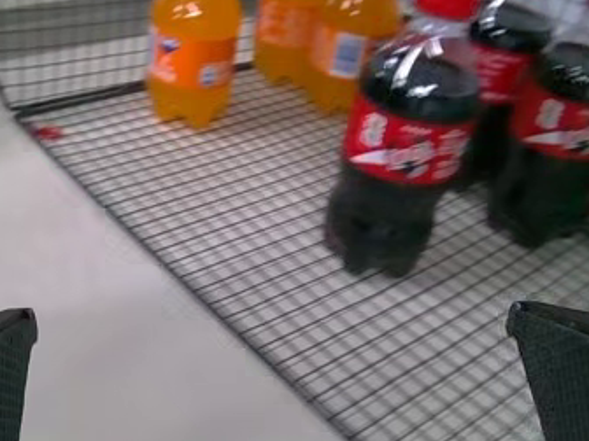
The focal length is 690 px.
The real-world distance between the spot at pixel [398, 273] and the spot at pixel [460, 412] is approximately 9.5 cm.
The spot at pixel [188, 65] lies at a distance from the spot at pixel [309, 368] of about 23.5 cm.
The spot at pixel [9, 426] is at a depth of 8.3 cm.
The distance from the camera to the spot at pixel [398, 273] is 39.7 cm.
